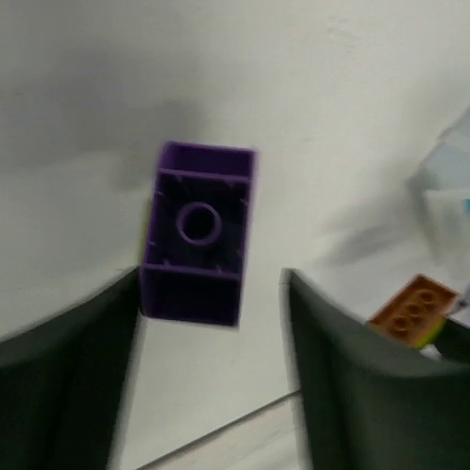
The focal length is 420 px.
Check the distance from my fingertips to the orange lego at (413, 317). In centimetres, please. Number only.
19.0
